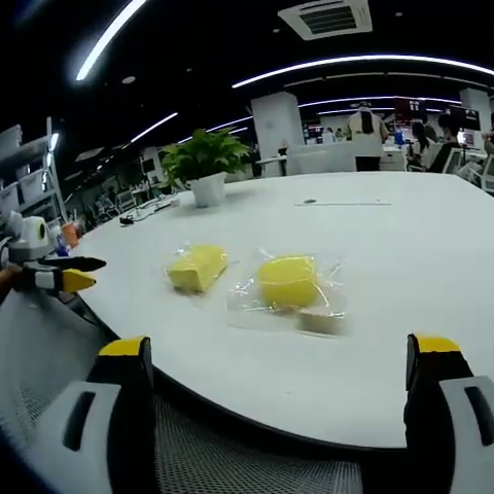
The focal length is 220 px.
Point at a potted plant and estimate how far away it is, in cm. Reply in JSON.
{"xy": [199, 162], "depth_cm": 73.7}
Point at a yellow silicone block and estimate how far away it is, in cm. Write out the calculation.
Pixel: (288, 278)
Opposite edges: (261, 287), (316, 278)
Size in pixels = sqrt((316 - 261)^2 + (287 - 278)^2) = 56 px
Physical size ≈ 6.7 cm
Distance = focal length * physical size / size in pixels = 220 * 6.7 / 56 = 26.3 cm
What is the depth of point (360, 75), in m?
3.65
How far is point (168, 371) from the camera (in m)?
0.19
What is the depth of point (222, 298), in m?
0.30
